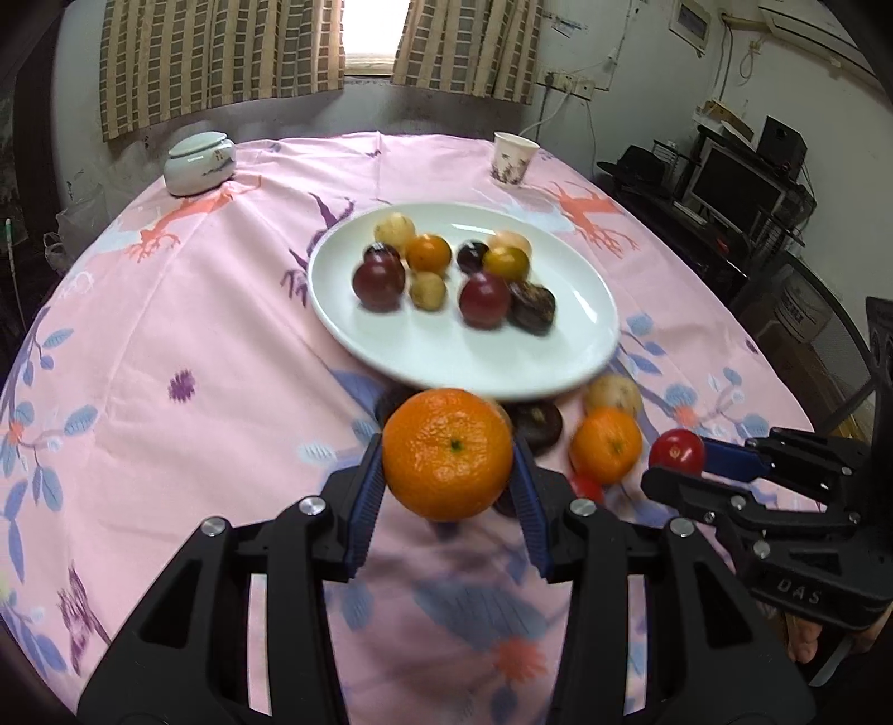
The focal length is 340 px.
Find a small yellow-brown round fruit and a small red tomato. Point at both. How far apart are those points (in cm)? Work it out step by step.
Small yellow-brown round fruit: at (426, 288), depth ≈ 25.4 cm
Small red tomato: at (680, 449), depth ≈ 12.6 cm
Difference across the image ≈ 15.4 cm
Depth difference = 25.4 - 12.6 = 12.8 cm
Total distance = √(difference across the image² + depth difference²) = √(15.4² + 12.8²) = 20.0 cm
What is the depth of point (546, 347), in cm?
26.0
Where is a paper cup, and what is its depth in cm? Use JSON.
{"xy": [513, 152], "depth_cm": 45.5}
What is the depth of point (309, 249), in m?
0.316
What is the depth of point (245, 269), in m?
0.283
